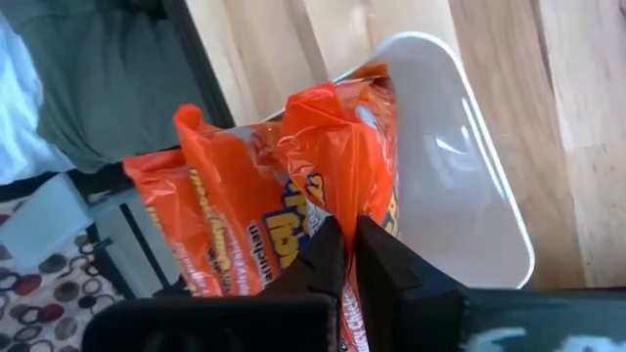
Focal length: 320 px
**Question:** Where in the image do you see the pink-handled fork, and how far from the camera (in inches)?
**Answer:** I don't see the pink-handled fork anywhere in the frame.

**Question:** The spot at (413,196) closer than the spot at (441,289)? Write 1 for yes and 0 for no.
**Answer:** 0

**Question:** Where in the image do you see a white bin, and how far from the camera (in inches)?
**Answer:** (469,186), 8.8 inches

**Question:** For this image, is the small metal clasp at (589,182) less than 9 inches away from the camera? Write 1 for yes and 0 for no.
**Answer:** This photo doesn't show any small metal clasp.

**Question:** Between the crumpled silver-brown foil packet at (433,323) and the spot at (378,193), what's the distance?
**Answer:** The camera can't see the crumpled silver-brown foil packet from here.

**Question:** Camera distance of the spot at (383,287)?
**Answer:** 2.7 inches

**Question:** Point to a red-orange packet, then give the depth in inches.
**Answer:** (343,167), 3.8 inches

